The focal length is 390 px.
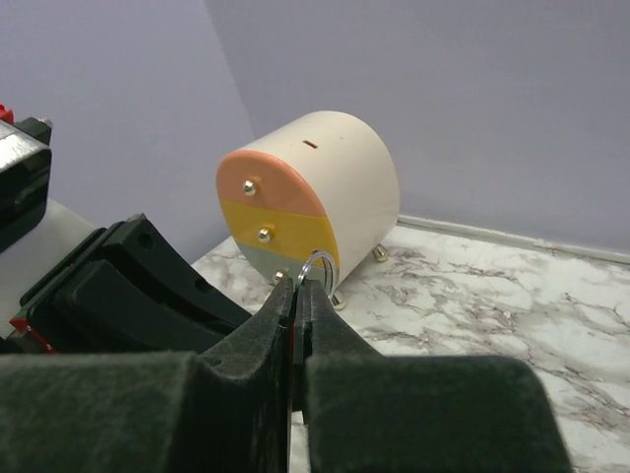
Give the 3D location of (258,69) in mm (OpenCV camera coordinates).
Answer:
(-122, -352, 805)

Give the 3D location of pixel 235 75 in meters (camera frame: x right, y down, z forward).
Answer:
(-0.181, -0.362, 0.859)

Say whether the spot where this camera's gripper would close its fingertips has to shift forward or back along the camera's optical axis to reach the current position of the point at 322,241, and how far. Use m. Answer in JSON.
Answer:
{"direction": "forward", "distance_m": 0.346}

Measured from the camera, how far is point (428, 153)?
664 mm

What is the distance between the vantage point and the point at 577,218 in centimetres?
56.4

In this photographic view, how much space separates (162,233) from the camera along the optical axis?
2.628 ft

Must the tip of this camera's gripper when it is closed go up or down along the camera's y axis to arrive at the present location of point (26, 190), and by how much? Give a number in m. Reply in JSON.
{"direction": "up", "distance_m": 0.036}

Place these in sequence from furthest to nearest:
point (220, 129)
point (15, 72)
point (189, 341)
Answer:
1. point (220, 129)
2. point (15, 72)
3. point (189, 341)

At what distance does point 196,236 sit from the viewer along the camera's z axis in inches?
33.80

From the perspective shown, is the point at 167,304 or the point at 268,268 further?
the point at 268,268

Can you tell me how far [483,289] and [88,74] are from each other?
72.7cm

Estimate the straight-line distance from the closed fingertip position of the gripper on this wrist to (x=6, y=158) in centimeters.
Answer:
10.7

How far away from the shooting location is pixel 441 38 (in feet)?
1.793

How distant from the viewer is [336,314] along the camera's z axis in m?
0.105

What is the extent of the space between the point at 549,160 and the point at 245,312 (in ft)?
1.748

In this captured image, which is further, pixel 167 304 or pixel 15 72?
pixel 15 72

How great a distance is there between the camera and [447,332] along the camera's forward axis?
50.0 cm

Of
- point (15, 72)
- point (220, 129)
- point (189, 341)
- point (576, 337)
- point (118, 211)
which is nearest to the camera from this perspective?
point (189, 341)

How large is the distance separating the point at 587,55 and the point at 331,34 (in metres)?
0.380

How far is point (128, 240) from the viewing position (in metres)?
0.163

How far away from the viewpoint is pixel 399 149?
2.290 ft

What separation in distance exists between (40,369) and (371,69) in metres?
0.684

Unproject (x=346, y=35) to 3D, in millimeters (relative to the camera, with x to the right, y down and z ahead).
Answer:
(50, -334, 637)

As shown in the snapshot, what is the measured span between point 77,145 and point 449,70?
61.9 cm

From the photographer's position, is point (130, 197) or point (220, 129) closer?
point (130, 197)

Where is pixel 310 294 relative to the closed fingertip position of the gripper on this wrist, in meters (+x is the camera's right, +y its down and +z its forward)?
(0.005, -0.001, -0.026)

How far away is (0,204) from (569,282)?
0.597m
